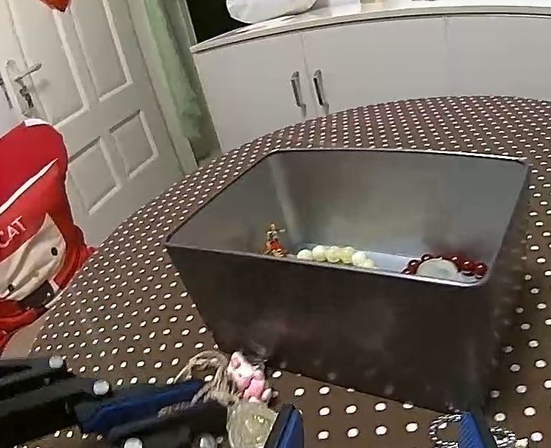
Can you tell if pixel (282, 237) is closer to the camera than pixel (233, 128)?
Yes
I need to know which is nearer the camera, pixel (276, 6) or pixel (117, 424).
pixel (117, 424)
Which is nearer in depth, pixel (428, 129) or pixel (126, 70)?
pixel (428, 129)
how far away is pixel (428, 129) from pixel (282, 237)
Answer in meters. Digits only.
0.2
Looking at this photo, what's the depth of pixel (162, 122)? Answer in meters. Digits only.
2.3
